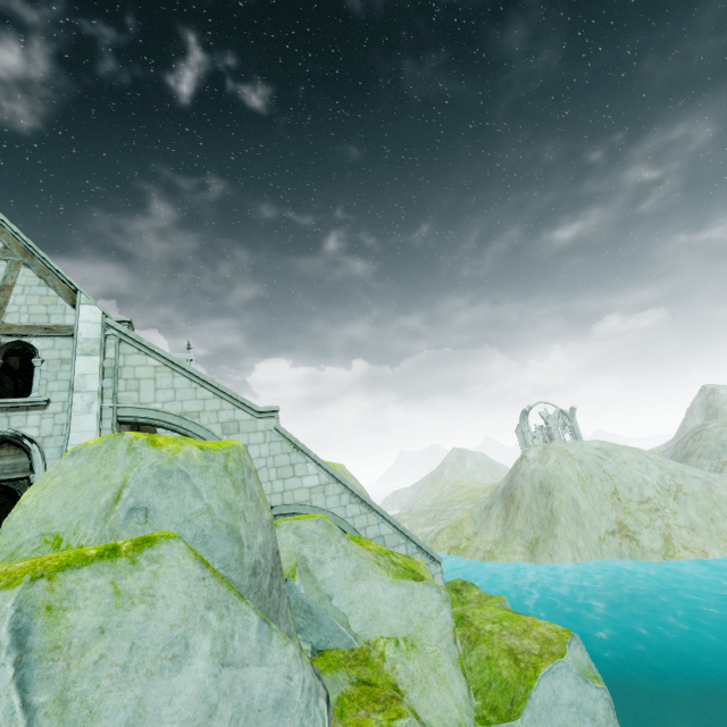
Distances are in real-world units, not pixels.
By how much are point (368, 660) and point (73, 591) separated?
21.6 feet

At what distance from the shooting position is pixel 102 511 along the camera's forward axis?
14.3ft

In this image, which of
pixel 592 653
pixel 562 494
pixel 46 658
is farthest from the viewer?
pixel 562 494

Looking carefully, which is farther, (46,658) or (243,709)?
(243,709)

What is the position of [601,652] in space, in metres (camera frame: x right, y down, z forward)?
(13.89, 16.88, 21.22)

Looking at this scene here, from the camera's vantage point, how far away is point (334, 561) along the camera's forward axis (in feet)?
28.7

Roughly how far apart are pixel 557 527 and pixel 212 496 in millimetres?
31722

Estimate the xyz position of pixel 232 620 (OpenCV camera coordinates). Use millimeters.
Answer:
(-1290, 2530, 3574)

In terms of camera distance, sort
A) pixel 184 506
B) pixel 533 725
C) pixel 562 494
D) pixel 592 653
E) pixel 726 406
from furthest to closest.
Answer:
1. pixel 726 406
2. pixel 562 494
3. pixel 592 653
4. pixel 533 725
5. pixel 184 506

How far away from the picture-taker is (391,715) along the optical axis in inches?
179

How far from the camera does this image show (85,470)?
4.88 meters

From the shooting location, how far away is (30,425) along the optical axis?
30.6ft

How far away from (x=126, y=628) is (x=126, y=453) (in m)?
2.46

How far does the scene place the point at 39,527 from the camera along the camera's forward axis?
14.4ft

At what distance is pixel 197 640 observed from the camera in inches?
129

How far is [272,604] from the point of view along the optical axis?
5234 millimetres

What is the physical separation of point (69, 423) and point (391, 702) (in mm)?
9762

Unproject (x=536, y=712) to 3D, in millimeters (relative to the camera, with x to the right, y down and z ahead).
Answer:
(3301, 6655, 6926)

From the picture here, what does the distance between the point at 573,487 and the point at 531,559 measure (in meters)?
6.72

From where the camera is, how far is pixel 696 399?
71.6 meters

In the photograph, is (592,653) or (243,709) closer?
(243,709)

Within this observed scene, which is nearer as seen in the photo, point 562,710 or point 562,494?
point 562,710

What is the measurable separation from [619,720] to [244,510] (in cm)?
2576
